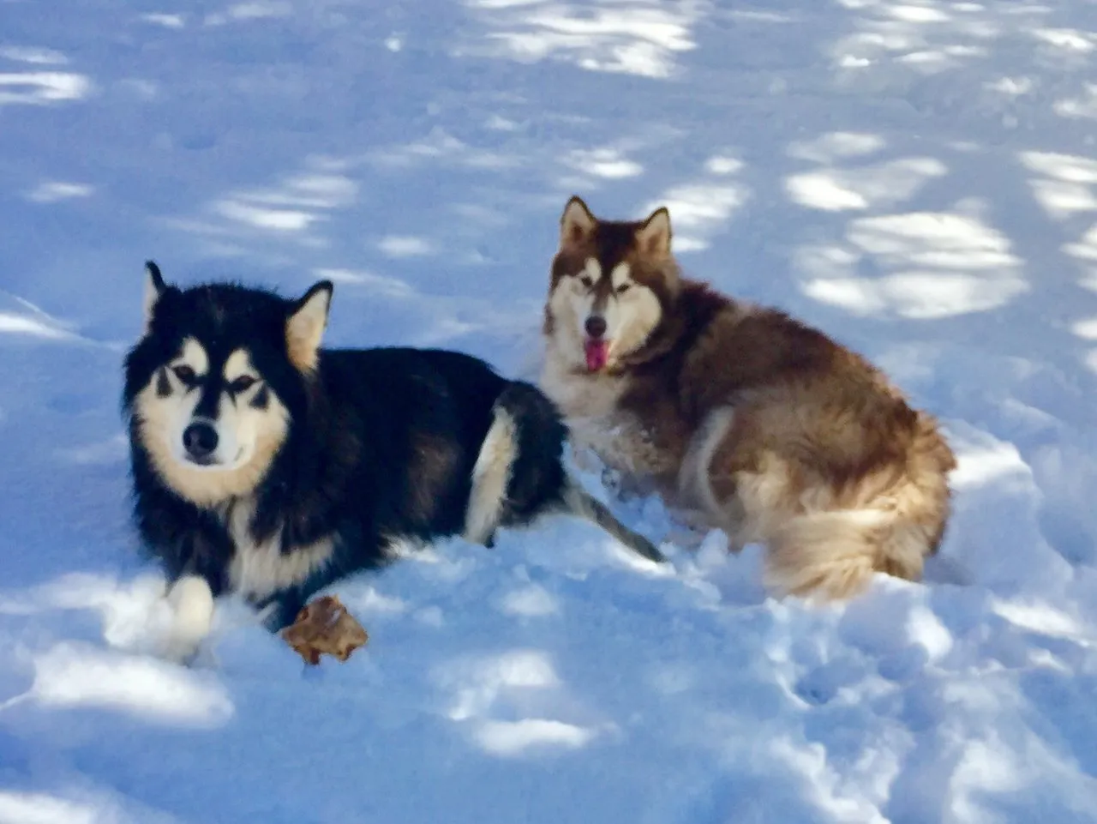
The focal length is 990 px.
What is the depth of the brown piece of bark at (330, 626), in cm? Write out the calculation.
Edge pixels: (301, 609), (347, 659)
Real size ≈ 19.7 cm
Size in the image = √((347 − 301)² + (659 − 609)²) = 68 px
Distance from the camera = focal length × real size / size in the image = 990 × 19.7 / 68 = 286.8 cm
